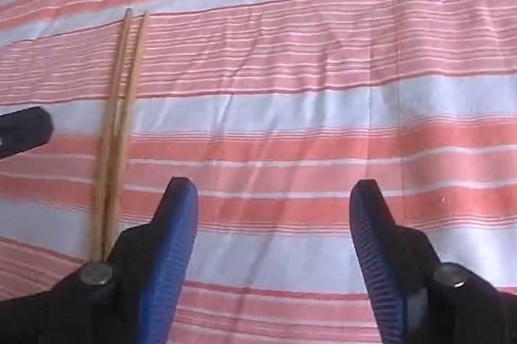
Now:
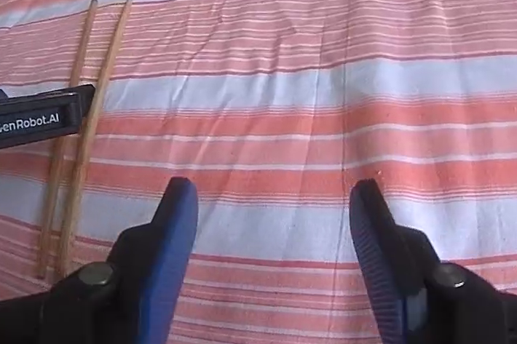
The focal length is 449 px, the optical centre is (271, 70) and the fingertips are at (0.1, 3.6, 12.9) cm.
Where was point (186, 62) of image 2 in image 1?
[228, 79]
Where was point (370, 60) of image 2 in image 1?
[424, 76]
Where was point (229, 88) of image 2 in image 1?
[277, 108]
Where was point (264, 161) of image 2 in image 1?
[321, 188]
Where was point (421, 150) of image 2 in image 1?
[482, 173]
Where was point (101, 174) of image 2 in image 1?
[143, 202]
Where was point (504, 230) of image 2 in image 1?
out of view
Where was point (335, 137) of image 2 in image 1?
[393, 160]
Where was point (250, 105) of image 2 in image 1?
[300, 127]
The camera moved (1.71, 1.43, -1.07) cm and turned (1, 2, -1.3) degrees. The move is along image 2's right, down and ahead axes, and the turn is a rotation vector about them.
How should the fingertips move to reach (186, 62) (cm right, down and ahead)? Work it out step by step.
Same point in image 1: (228, 79)
Lens distortion: small
With the camera's turn undone = (228, 79) rotated by (-1, -2, 1.3) degrees = (212, 86)
Shift in x = 212 - 186 = 26 px
Pixels from centre = 212 - 271 = -59 px
Depth = (focal length × move right - pixels from centre × move ahead) / shift = (449 × 1.71 - (-59) × (-1.07)) / 26 = (767.79 - 63.13) / 26 = 704.66 / 26 = 27.1 cm
Right of the camera = (x - centre x) × depth / focal length = (186 - 271) × 27.1 / 449 = -5.1 cm
Down from the camera = (y - centre y) × depth / focal length = (62 - 70) × 27.1 / 449 = -0.5 cm
Offset = (right, down, depth) - fingertips = (-5.1, -0.5, 27.1) - (0.1, 3.6, 12.9) = (-5.2, -4.1, 14.2) cm
Is that point where the fingertips would close? no
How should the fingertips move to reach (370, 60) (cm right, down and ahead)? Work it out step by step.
Same point in image 1: (424, 76)
Lens distortion: too large to triangulate
Estimated depth ≈ 23.2 cm
Right of the camera = (x - centre x) × depth / focal length = (370 - 271) × 23.2 / 449 = 5.1 cm
Down from the camera = (y - centre y) × depth / focal length = (60 - 70) × 23.2 / 449 = -0.5 cm
Offset = (right, down, depth) - fingertips = (5.1, -0.5, 23.2) - (0.1, 3.6, 12.9) = (5.0, -4.1, 10.3) cm
Is that point where the fingertips would close? no
